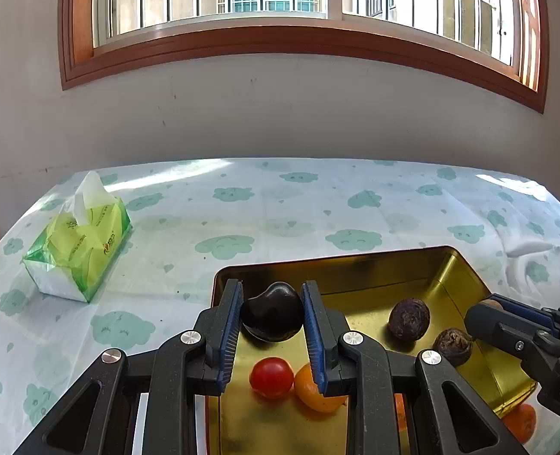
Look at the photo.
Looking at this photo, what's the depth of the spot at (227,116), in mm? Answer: 581 millimetres
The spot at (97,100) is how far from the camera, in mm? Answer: 527 millimetres
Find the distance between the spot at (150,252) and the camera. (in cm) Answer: 29.3 centimetres
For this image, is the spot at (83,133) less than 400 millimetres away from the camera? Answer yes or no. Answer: no
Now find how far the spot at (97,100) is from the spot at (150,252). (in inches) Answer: 21.7 inches
